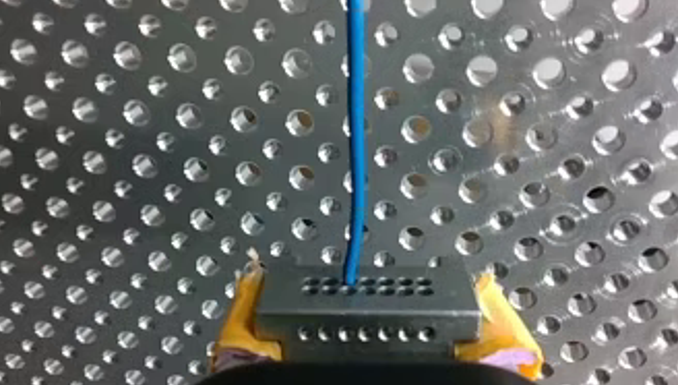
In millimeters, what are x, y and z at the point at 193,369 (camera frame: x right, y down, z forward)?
(-63, 76, 269)

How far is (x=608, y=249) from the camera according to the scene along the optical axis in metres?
0.207

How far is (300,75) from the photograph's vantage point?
8.19 inches

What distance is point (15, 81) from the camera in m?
0.231

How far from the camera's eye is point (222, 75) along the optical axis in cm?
21.3

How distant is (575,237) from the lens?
208mm

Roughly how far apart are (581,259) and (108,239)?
0.179 meters

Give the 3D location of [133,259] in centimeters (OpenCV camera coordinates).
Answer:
(-8.2, 2.7, 25.1)

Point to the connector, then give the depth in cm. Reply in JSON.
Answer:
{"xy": [368, 305], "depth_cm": 12.0}

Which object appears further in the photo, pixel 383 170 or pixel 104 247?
pixel 104 247

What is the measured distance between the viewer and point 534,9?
0.184 meters

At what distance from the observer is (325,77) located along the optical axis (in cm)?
20.6

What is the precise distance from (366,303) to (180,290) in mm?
149

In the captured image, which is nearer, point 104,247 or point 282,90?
point 282,90

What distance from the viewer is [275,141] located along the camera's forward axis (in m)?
0.219

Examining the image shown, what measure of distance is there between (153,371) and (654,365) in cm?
20.1

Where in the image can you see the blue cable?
[356, 98]

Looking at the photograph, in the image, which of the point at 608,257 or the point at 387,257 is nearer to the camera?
the point at 608,257
